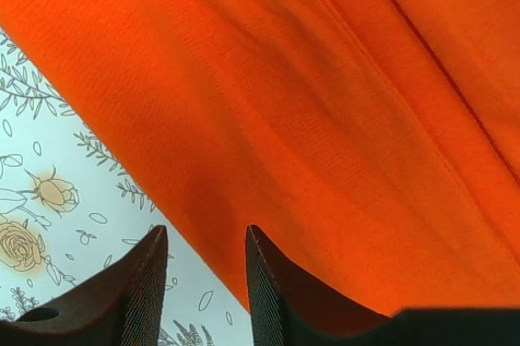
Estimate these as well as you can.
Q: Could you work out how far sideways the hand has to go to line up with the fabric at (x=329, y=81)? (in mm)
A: 42 millimeters to the right
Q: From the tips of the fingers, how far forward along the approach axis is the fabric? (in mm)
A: 37 millimeters
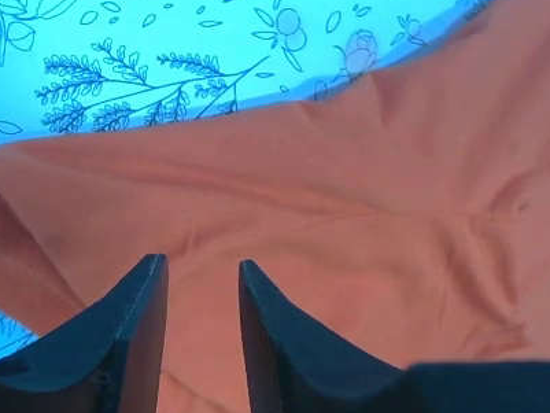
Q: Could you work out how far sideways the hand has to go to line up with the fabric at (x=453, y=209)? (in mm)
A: 123 millimeters to the right
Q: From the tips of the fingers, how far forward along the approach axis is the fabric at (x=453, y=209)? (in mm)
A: 84 millimeters
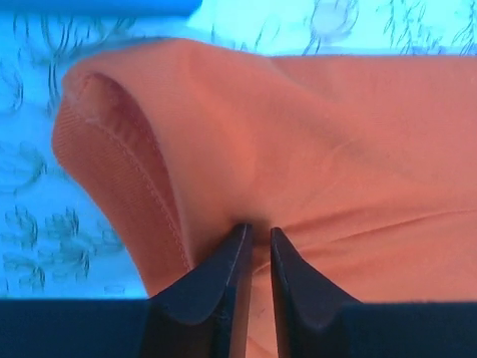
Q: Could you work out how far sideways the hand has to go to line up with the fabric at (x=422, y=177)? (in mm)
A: 69 millimeters to the right
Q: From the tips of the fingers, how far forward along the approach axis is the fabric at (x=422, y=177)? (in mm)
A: 28 millimeters
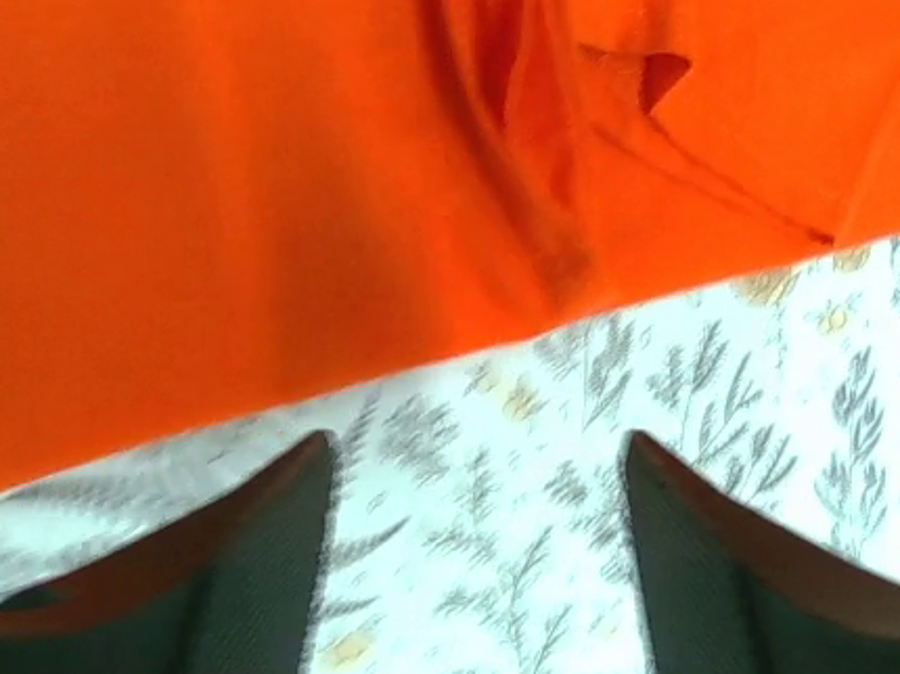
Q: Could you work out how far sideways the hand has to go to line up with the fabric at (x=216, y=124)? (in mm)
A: 67 millimeters to the left
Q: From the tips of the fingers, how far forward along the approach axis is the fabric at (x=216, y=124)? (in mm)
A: 94 millimeters
